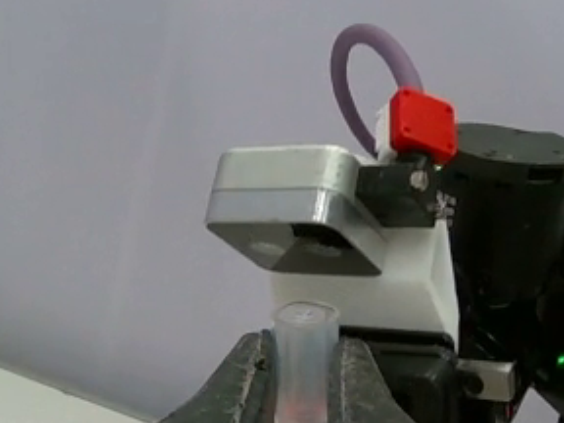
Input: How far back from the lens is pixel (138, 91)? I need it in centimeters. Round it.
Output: The depth is 79 centimeters.
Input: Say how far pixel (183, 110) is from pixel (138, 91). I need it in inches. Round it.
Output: I'd say 2 inches.
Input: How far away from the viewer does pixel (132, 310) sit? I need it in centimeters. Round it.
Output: Roughly 83 centimeters from the viewpoint.
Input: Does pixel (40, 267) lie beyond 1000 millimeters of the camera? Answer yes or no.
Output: no
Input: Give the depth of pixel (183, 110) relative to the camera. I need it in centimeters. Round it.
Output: 78 centimeters or so.
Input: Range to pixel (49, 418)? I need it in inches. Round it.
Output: It's roughly 30 inches from the lens.
